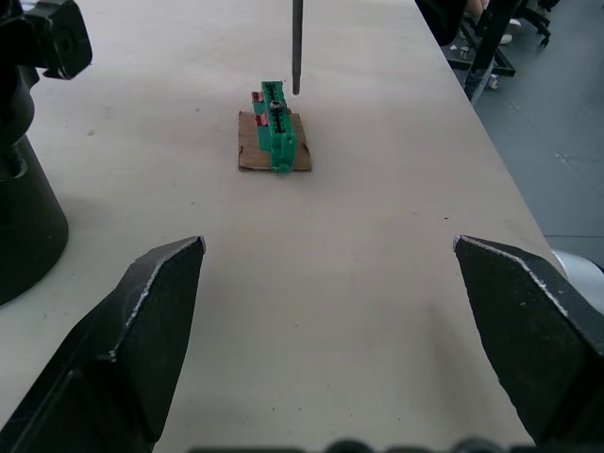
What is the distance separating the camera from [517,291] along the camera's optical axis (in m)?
0.073

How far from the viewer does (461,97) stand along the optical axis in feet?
0.648

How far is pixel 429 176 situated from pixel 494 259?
0.070 m

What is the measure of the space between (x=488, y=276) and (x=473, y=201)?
0.203ft

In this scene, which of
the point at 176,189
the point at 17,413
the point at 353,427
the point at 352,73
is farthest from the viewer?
the point at 352,73

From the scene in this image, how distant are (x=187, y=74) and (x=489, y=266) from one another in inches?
6.70

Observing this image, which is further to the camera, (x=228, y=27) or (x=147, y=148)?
(x=228, y=27)

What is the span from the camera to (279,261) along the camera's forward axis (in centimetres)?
11.1

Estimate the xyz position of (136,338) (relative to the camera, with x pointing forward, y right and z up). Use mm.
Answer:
(61, -27, -18)

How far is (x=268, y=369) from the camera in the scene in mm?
89

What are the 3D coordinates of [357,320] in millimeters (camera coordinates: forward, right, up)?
(100, 15, -25)

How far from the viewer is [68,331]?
3.58 inches

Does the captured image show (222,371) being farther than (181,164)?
No

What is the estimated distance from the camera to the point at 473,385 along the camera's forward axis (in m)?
0.090

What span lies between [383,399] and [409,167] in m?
0.093

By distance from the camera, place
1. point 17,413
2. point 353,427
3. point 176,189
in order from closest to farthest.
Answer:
point 17,413 < point 353,427 < point 176,189

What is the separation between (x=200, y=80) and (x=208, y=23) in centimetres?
8.5

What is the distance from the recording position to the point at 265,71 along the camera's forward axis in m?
0.199

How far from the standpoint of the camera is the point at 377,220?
126mm

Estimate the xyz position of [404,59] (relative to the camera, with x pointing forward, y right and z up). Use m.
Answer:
(0.228, 0.063, 0.102)

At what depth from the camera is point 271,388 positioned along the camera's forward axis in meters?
0.086

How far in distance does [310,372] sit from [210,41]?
203 mm

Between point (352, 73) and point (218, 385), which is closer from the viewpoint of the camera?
point (218, 385)
